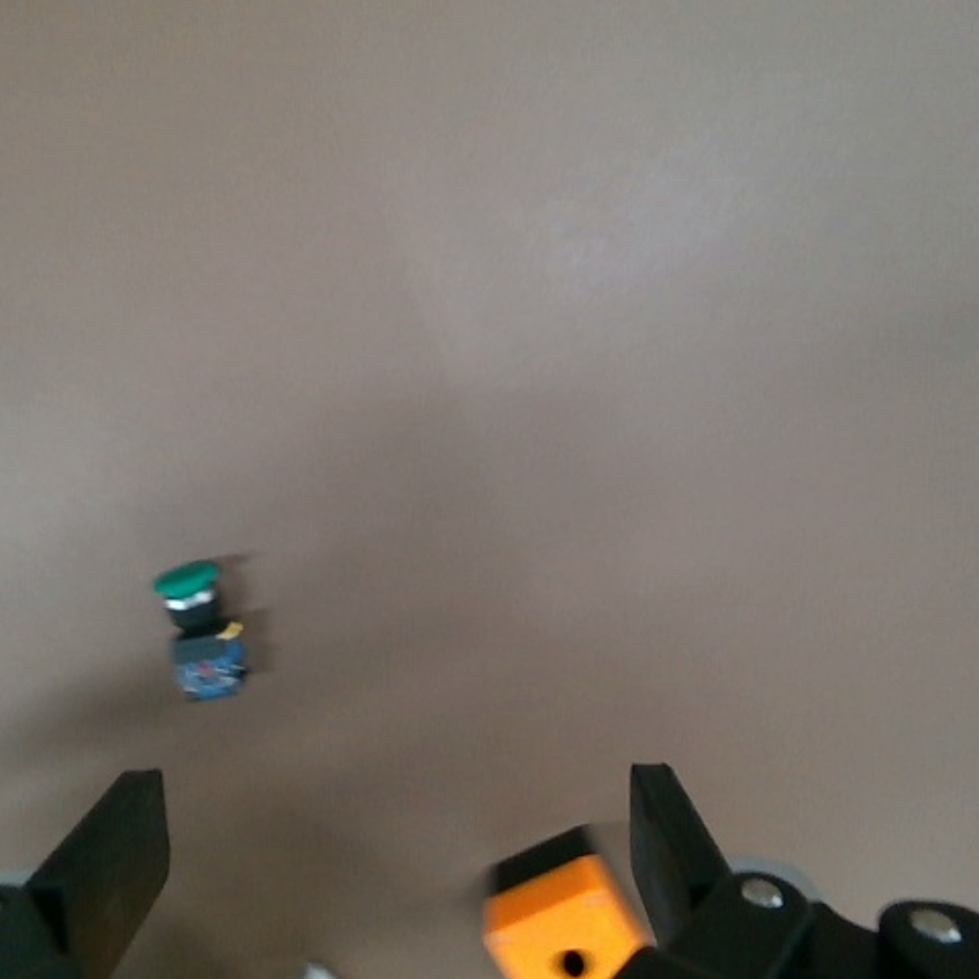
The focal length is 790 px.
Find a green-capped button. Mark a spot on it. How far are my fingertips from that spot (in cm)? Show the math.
Where the fingertips would meet: pixel (399, 780), depth ~ 16.4 cm
Green-capped button: pixel (182, 582), depth ~ 46.5 cm
Forward = object depth - fingertip depth = 46.5 - 16.4 = 30.1 cm
Right of the fingertips ~ -14.8 cm
Down from the fingertips ~ -0.7 cm
Total distance = sqrt(forward**2 + right**2 + down**2) = sqrt(30.1**2 + (-14.8)**2 + (-0.7)**2) = 33.5 cm
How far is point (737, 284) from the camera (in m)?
0.436
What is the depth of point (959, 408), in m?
0.441
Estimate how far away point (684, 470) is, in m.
0.459
